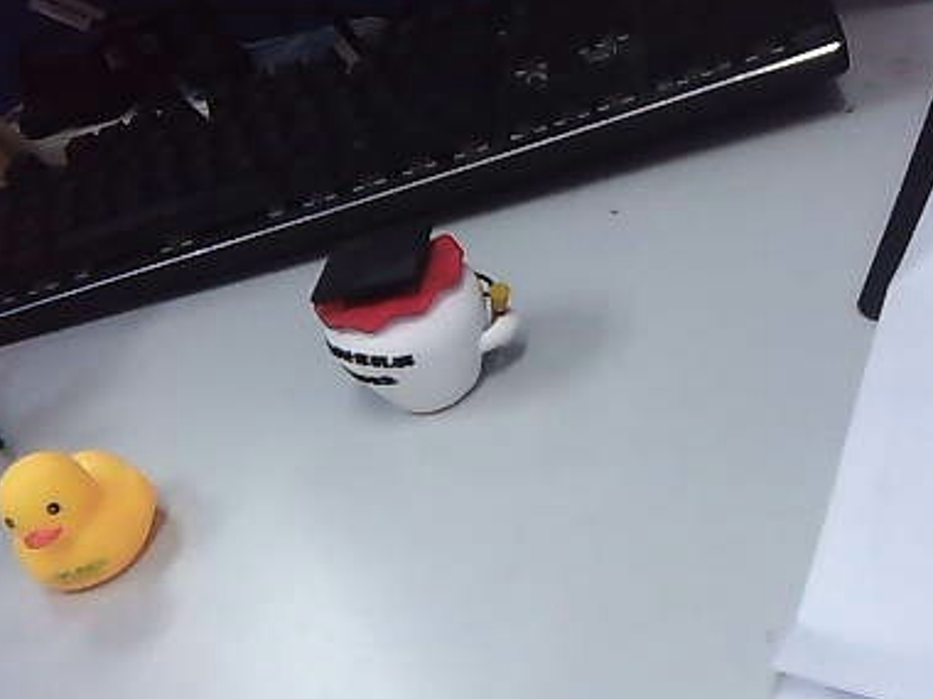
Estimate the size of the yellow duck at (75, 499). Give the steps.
Real size ~ 4.5 cm
Edge pixels: (53, 452), (114, 581)
Size in pixels = sqrt((114 - 53)**2 + (581 - 452)**2) = 143 px
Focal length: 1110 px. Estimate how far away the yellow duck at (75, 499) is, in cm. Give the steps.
Depth = focal length * real size / size in pixels = 1110 * 4.5 / 143 = 34.9 cm
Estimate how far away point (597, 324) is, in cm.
38.9
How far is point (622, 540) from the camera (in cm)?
30.3
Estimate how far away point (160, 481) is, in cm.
39.4
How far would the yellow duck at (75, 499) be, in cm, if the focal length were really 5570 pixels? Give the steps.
Depth = focal length * real size / size in pixels = 5570 * 4.5 / 143 = 175.3 cm
